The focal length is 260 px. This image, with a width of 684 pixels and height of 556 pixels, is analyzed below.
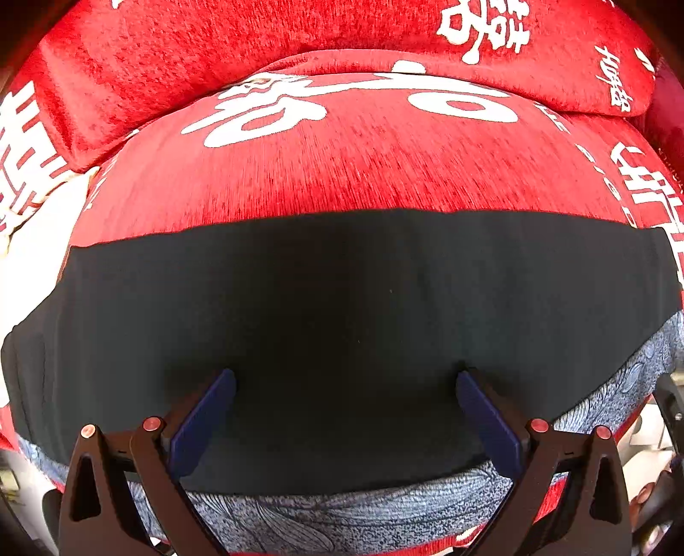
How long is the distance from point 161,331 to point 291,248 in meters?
0.084

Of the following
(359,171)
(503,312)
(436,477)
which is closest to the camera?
(436,477)

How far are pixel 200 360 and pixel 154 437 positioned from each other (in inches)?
2.22

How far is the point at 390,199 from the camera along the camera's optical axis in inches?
5.69

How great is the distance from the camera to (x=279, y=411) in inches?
4.01

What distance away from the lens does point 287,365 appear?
0.355 feet

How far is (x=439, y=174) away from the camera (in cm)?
15.2

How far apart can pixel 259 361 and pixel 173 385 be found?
0.051m

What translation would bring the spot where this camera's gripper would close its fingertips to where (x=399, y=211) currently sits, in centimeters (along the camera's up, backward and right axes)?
(7.7, -0.2, 3.0)

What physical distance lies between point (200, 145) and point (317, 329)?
216 millimetres

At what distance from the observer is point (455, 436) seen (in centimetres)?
9.5

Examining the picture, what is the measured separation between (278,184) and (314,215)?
45 millimetres

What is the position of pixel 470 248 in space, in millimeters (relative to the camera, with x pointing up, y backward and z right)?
(22, -124, 66)

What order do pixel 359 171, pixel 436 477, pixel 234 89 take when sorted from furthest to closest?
pixel 234 89 → pixel 359 171 → pixel 436 477

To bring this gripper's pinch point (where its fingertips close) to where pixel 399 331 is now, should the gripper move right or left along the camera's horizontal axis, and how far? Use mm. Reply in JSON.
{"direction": "right", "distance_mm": 25}

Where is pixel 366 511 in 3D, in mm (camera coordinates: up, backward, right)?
(-98, -86, 10)

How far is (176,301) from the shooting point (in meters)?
0.121

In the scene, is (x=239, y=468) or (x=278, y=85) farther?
(x=278, y=85)

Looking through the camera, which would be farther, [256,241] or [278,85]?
[278,85]

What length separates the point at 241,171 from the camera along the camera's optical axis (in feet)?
0.549

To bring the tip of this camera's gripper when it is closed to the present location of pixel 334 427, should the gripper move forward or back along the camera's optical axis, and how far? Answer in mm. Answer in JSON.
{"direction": "back", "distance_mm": 31}

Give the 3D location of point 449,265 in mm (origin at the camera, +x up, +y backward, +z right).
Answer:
(12, -121, 52)

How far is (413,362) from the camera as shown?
10.7 cm

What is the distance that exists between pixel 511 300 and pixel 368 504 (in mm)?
119

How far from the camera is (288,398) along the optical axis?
0.104m

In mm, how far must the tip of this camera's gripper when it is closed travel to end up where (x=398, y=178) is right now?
113

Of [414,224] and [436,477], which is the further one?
[414,224]
